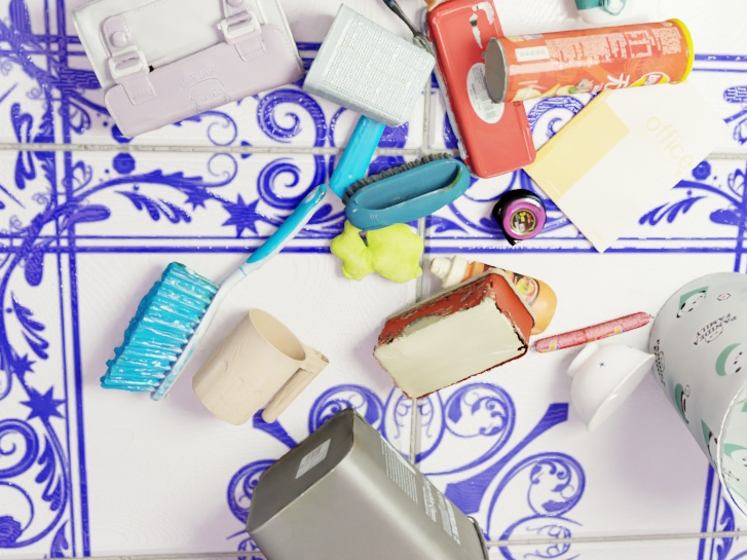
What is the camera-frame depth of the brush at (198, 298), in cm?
103.8
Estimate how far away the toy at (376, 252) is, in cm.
106.0
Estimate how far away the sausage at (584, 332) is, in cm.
112.4
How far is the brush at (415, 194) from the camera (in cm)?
102.1
